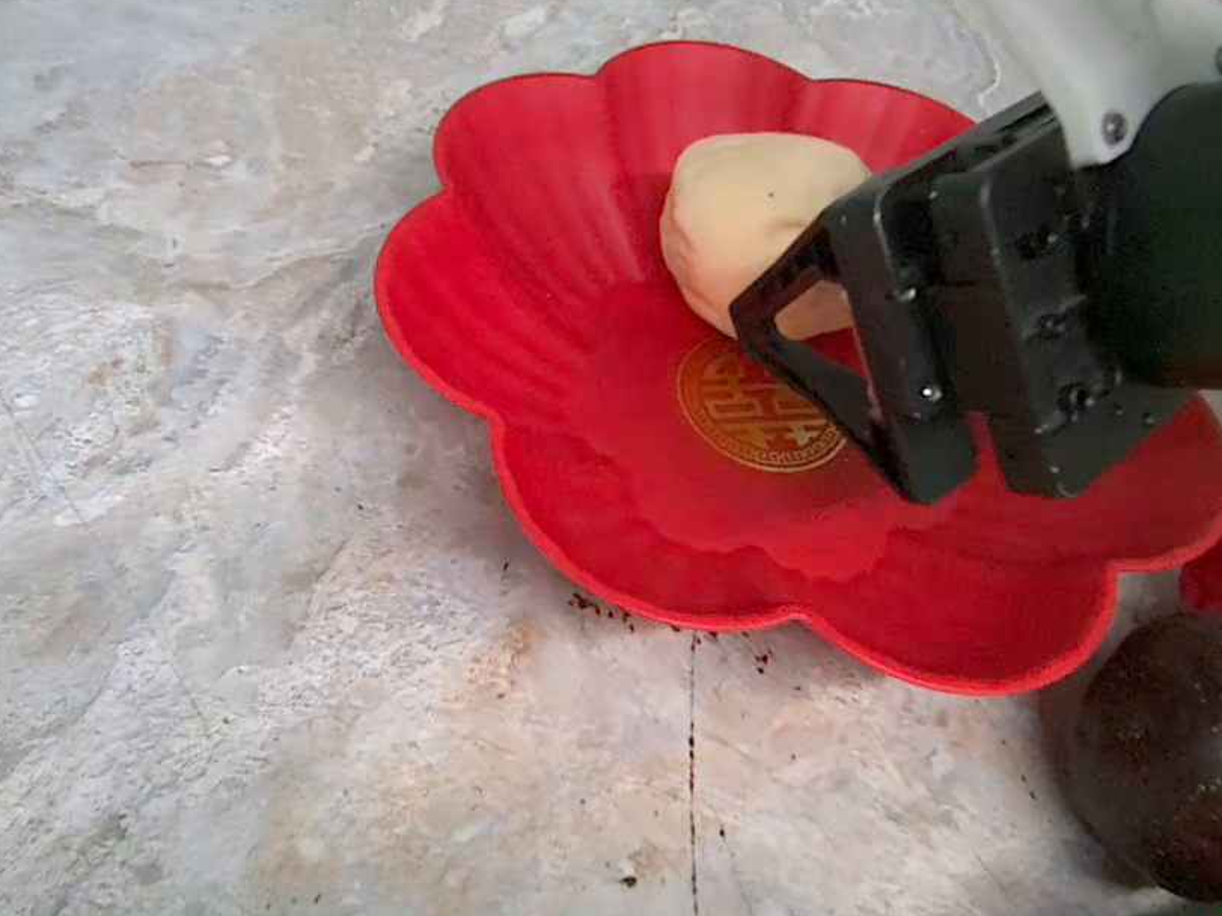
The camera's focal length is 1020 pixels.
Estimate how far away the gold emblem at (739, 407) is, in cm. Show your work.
Physical span ≈ 5.6 cm
Opposite edges: (680, 362), (816, 467)
Span in the image = √((816 - 680)² + (467 - 362)²) = 172 px
Depth = focal length × physical span / span in the image = 1020 × 5.6 / 172 = 33.2 cm
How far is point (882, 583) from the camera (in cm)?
29.7
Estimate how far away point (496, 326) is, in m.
0.315
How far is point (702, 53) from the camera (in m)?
0.384
